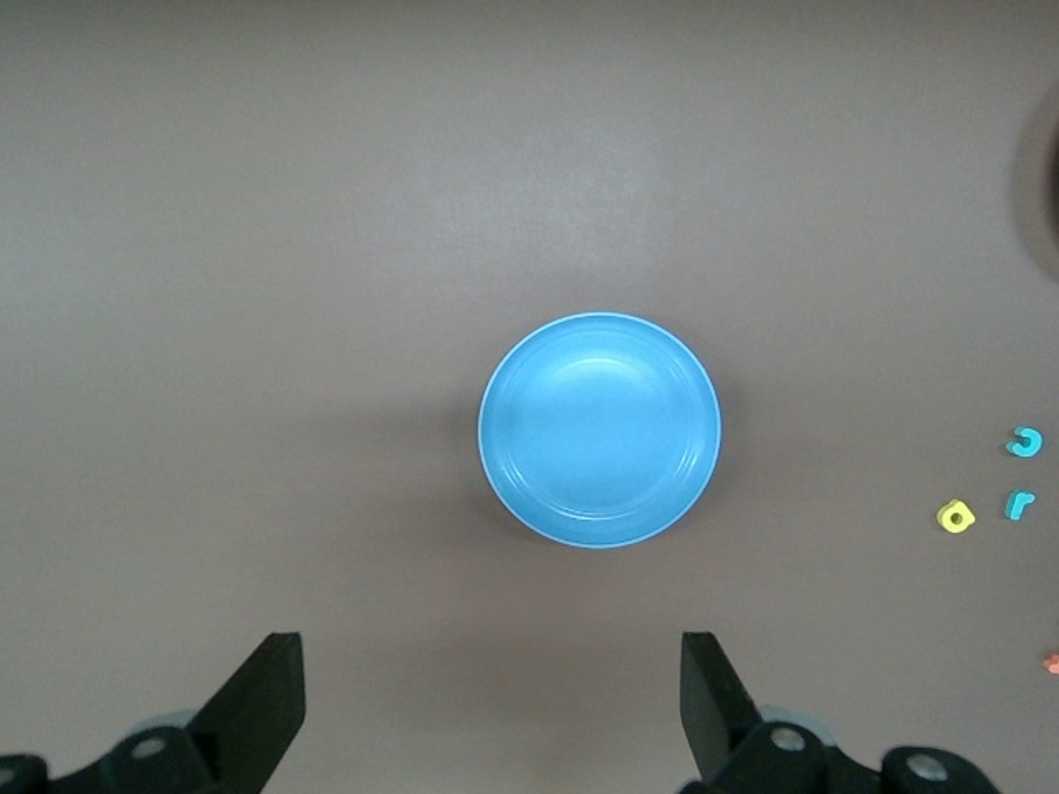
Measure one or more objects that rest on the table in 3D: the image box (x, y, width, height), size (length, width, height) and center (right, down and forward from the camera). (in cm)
blue plate: [478, 313, 243, 235], [19.2, 19.0, 2.2], [5.7, 2.8, 53.6] cm

